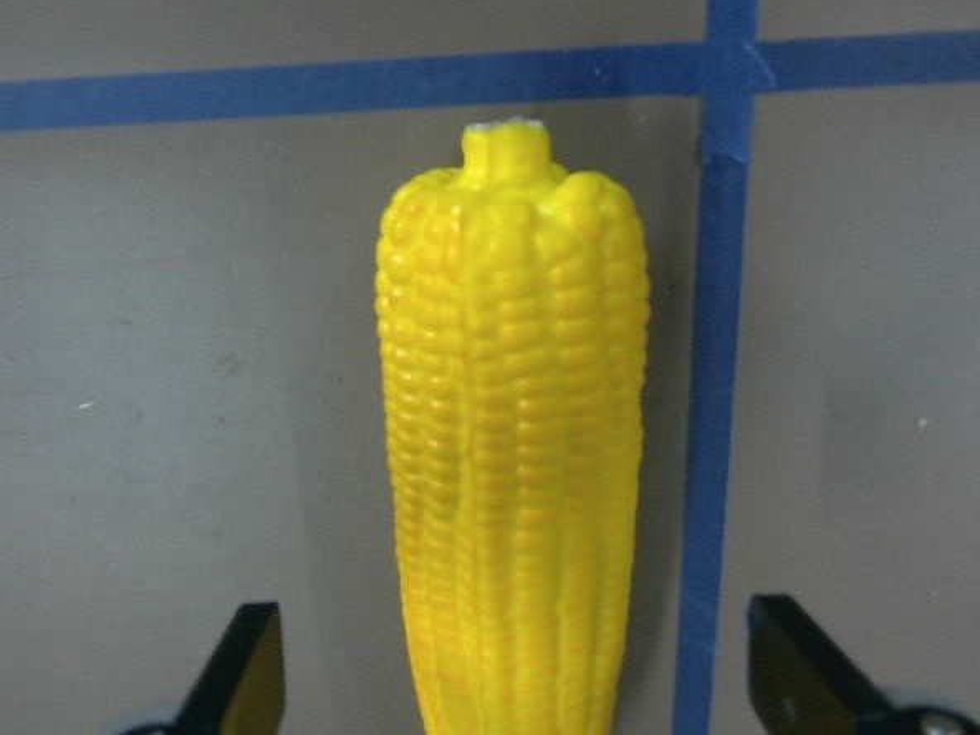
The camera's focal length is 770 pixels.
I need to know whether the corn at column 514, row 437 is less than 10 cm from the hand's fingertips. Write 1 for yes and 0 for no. 1
